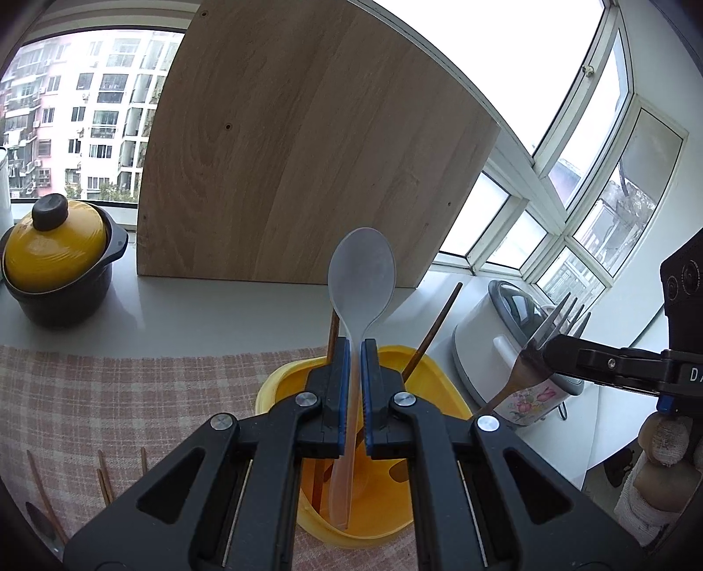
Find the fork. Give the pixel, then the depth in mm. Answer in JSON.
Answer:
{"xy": [529, 367], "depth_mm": 115}

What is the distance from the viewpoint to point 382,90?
0.296m

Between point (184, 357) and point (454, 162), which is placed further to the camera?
point (454, 162)

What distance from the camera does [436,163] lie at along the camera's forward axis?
16.45 inches

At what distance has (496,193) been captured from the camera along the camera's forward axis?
757 mm

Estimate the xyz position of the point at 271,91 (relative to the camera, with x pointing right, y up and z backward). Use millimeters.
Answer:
(-89, 207, -238)

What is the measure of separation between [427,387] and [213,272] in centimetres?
30.6

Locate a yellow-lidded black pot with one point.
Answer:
(55, 264)

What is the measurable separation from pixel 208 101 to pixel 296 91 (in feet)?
0.333

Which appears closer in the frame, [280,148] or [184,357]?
[184,357]

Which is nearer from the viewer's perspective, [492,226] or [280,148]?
[280,148]

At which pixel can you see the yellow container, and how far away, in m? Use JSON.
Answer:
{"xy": [433, 378], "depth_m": 0.199}

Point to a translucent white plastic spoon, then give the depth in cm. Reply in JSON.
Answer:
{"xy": [361, 281], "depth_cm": 13.4}

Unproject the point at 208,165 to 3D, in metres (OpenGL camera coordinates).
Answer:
(-0.163, 0.128, -0.257)

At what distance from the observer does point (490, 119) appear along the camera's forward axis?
41.0cm

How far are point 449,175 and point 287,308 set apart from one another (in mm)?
365

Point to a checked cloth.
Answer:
(110, 395)

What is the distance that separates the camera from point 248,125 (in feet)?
0.828

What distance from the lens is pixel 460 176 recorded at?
467 millimetres

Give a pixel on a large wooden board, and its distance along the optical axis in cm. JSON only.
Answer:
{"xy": [308, 154], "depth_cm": 31.1}

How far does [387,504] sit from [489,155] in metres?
0.592

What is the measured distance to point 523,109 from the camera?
0.556 metres

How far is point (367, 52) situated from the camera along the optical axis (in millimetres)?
251
